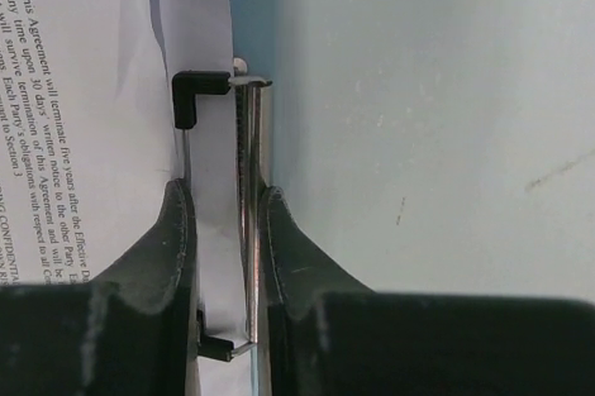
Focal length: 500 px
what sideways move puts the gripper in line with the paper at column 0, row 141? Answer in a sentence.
Lining my fingers up with the paper at column 0, row 141 takes a sideways move of 6.5 centimeters left.
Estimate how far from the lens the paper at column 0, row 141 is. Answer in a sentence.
From the viewpoint of this photo, the paper at column 0, row 141 is 13.9 centimeters away.
